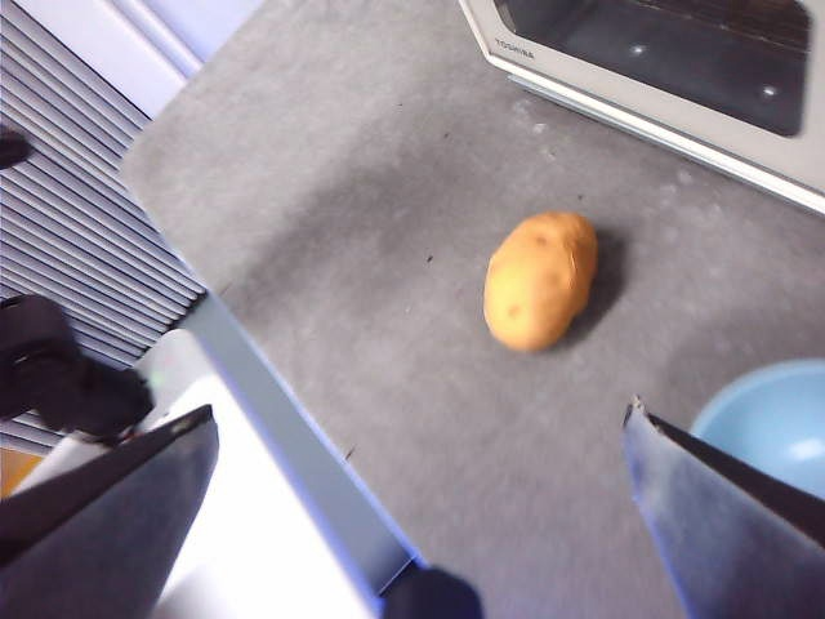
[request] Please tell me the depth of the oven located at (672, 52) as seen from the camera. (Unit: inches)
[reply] Around 12.6 in.
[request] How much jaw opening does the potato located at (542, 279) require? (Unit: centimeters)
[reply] Around 6.6 cm across.
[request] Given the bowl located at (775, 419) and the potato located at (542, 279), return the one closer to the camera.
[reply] The bowl is closer.
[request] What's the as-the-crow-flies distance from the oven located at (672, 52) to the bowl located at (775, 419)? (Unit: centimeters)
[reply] ~20.2 cm
